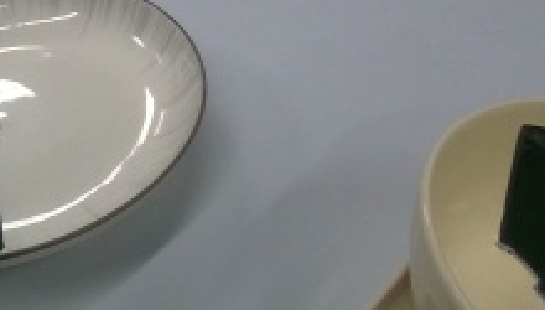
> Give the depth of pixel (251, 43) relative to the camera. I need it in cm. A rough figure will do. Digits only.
30
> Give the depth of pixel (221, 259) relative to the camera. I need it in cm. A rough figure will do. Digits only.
21
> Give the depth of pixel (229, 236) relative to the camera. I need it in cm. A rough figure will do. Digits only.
22
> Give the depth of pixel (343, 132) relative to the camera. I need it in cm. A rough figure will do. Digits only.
27
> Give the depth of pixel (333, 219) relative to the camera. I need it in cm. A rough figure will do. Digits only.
23
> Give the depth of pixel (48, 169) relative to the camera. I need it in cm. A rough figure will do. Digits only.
22
